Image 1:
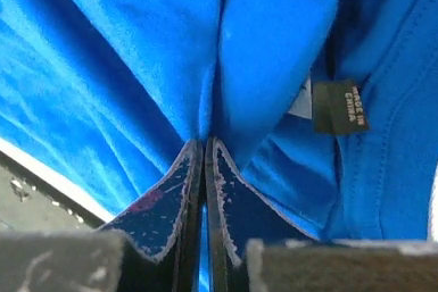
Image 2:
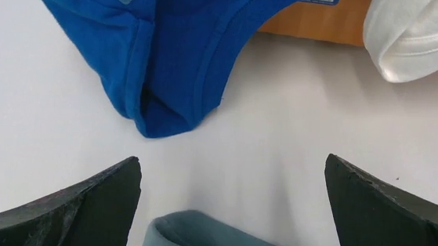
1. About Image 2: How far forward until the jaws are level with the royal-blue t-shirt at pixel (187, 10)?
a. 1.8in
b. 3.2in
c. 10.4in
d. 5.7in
b
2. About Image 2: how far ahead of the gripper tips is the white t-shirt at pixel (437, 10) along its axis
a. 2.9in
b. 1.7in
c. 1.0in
a
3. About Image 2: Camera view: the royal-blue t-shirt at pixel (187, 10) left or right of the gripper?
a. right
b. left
b
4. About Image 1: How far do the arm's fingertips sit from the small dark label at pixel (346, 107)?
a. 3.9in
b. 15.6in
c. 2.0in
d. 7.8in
c
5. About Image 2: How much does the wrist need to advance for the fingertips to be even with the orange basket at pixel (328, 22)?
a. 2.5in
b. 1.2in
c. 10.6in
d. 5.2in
d
